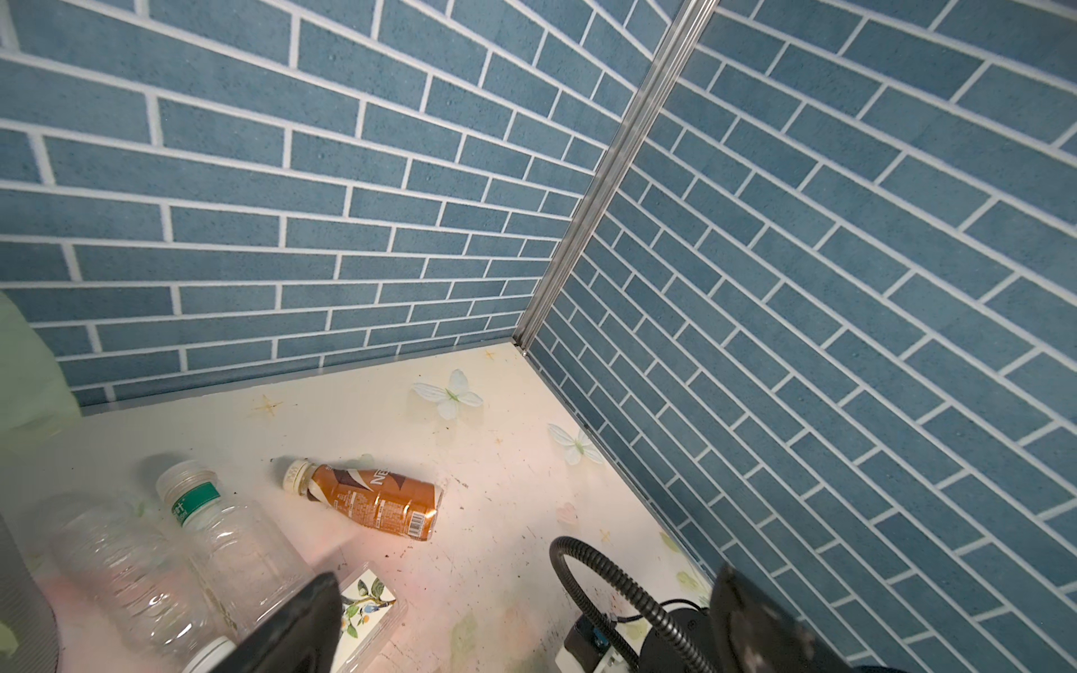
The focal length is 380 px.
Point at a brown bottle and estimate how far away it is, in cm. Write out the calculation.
Pixel: (387, 501)
Edge pixels: (287, 473), (436, 515)
Size in the image = sqrt((436 - 287)^2 + (515 - 473)^2) = 155 px
True size: about 16.6 cm
Distance from the camera = focal length * true size / size in the image = 380 * 16.6 / 155 = 40.7 cm
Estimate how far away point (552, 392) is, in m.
0.752
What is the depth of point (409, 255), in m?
0.531
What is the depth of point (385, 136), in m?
0.404
